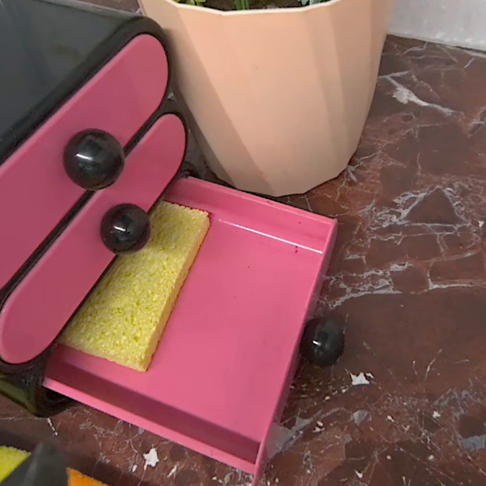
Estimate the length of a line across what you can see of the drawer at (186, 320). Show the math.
Actual span: about 16.9 cm
Edges: (150, 431), (230, 188)
Span in pixels = sqrt((230 - 150)^2 + (431 - 188)^2) = 256 px
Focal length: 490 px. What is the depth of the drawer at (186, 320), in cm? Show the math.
Depth = focal length * actual span / span in pixels = 490 * 16.9 / 256 = 32.3 cm
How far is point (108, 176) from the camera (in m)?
0.257
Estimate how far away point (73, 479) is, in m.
0.283
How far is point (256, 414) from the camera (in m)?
0.313
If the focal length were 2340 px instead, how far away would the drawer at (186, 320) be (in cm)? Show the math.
Depth = focal length * actual span / span in pixels = 2340 * 16.9 / 256 = 154.5 cm
